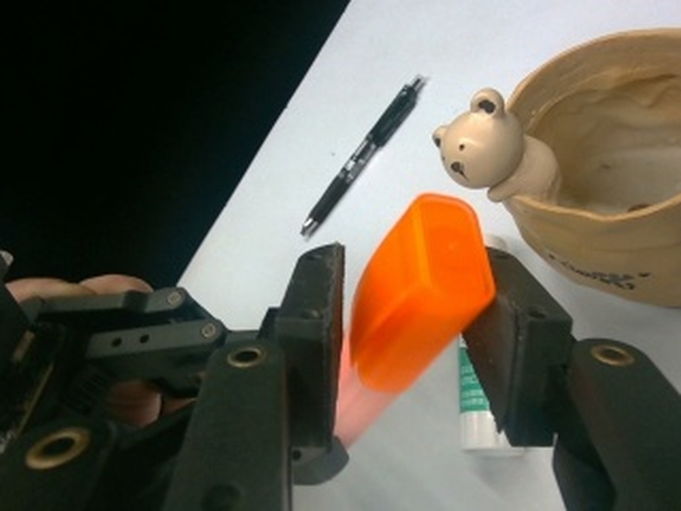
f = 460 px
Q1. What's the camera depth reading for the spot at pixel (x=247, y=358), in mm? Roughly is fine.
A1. 72 millimetres

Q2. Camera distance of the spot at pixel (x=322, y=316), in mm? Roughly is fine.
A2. 77 millimetres

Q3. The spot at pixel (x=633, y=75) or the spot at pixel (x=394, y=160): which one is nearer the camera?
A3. the spot at pixel (x=633, y=75)

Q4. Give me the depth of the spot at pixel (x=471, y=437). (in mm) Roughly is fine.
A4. 180 millimetres

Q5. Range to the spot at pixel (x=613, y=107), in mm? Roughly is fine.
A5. 168 millimetres

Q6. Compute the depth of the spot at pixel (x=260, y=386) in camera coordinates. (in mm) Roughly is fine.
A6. 64 millimetres

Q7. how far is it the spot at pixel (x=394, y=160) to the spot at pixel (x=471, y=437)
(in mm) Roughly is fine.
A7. 203 millimetres

